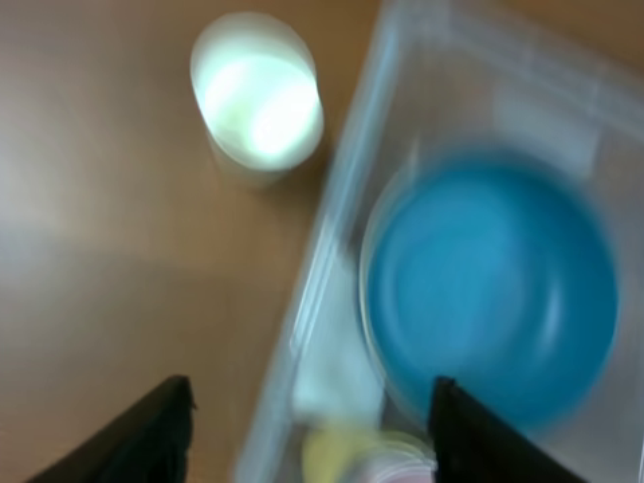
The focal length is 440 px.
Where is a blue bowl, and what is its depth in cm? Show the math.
Pixel: (490, 281)
Endpoints: (362, 274), (617, 300)
Apparent span = √((617 - 362)² + (300 - 274)²) = 256 px
Real span ≈ 19.6 cm
Depth = focal length × real span / apparent span = 440 × 19.6 / 256 = 33.7 cm
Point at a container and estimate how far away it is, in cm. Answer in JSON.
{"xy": [471, 75], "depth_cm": 40.4}
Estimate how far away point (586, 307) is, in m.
0.340
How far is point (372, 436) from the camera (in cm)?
32.5
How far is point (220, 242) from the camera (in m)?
0.332
